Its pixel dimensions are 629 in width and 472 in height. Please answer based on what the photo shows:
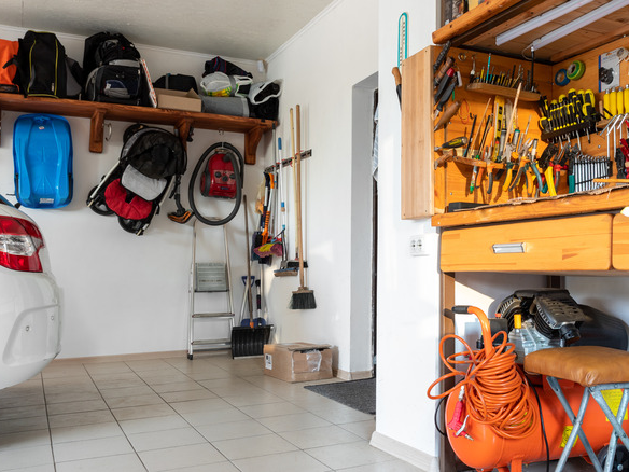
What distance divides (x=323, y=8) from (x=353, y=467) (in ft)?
11.4

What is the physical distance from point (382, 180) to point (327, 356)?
191 centimetres

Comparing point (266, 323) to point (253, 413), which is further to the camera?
point (266, 323)

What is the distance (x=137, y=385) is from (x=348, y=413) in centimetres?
156

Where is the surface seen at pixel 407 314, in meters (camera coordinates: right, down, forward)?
(0.38, 0.32, 2.43)

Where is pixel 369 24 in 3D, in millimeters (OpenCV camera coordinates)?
(377, -1441, 4056)

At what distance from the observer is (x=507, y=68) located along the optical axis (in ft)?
8.33

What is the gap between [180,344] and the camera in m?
5.39

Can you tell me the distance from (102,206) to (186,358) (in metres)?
1.51

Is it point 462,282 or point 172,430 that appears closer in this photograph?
point 462,282

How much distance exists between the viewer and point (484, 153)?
247cm

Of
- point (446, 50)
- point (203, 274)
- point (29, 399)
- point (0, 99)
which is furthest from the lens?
point (203, 274)

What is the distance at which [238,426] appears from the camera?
9.56ft

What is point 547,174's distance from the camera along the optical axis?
2.37 metres

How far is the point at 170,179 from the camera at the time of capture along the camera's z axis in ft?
16.6

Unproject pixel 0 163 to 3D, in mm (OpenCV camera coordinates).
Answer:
(-2573, -596, 4816)

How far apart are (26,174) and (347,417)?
3.26 meters

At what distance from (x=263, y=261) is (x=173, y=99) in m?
1.64

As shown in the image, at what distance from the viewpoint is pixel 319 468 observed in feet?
7.54

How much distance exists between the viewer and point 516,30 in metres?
2.22

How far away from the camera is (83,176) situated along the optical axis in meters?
5.07

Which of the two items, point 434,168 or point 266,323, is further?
point 266,323

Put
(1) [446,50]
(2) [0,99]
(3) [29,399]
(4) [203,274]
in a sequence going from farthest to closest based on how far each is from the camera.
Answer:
(4) [203,274] > (2) [0,99] > (3) [29,399] > (1) [446,50]
